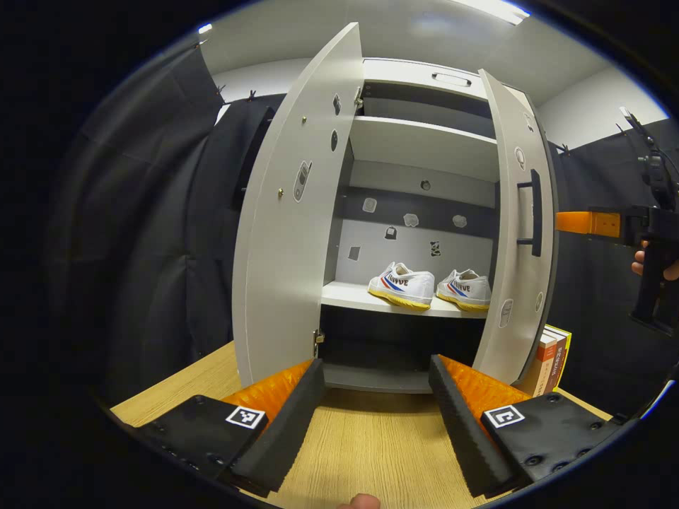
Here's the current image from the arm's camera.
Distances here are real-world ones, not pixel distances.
the point at (x=252, y=141) to the point at (x=410, y=372) straight line	119.7 centimetres
the point at (x=457, y=123) distance from viewpoint	51.7 centimetres
camera-to-point at (x=252, y=141) distance	90.7 centimetres
more remote of the point at (x=410, y=372) and the point at (x=287, y=95)	the point at (x=410, y=372)
depth at the point at (x=448, y=399)	8.2 centimetres
extra camera distance the point at (x=477, y=128) compared to the point at (x=460, y=316)	12.9 centimetres
